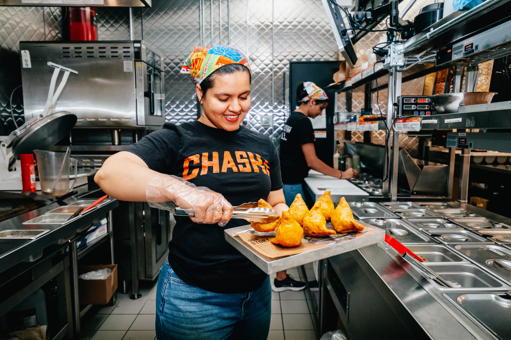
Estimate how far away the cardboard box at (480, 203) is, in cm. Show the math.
Opposite edges: (469, 200), (487, 204)
True size: about 19.4 cm
Size in the image = sqrt((487 - 469)^2 + (204 - 200)^2) = 18 px
Focal length: about 320 px
Distance = focal length * true size / size in the image = 320 * 19.4 / 18 = 344.9 cm
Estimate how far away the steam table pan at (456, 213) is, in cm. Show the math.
Opposite edges: (433, 210), (485, 218)
True size: about 36.4 cm
Size in the image = sqrt((485 - 433)^2 + (218 - 210)^2) = 53 px
Distance = focal length * true size / size in the image = 320 * 36.4 / 53 = 219.8 cm
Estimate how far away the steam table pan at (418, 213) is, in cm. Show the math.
Opposite edges: (397, 214), (440, 215)
True size: about 29.5 cm
Size in the image = sqrt((440 - 397)^2 + (215 - 214)^2) = 43 px
Distance = focal length * true size / size in the image = 320 * 29.5 / 43 = 219.5 cm
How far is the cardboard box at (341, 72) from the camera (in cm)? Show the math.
Opposite edges: (346, 61), (334, 82)
True size: about 32.5 cm
Size in the image = sqrt((346 - 334)^2 + (82 - 61)^2) = 24 px
Distance = focal length * true size / size in the image = 320 * 32.5 / 24 = 433.3 cm
